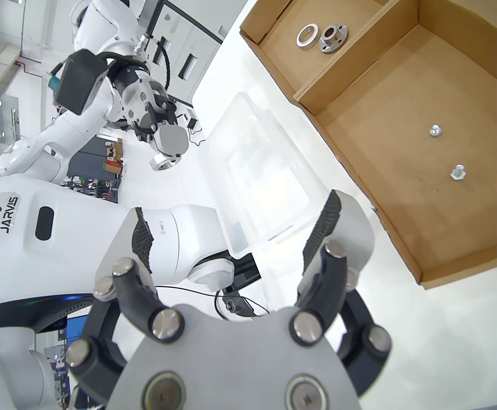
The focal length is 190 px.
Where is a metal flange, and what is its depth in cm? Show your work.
Position in the image: (332, 38)
Edges: (321, 51), (344, 25)
Span in pixels = √((344 - 321)² + (51 - 25)²) = 35 px
Real span ≈ 5.9 cm
Distance = focal length × real span / span in pixels = 190 × 5.9 / 35 = 32.0 cm
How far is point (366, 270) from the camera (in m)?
0.277
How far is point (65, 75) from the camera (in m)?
0.182
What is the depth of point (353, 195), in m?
0.300
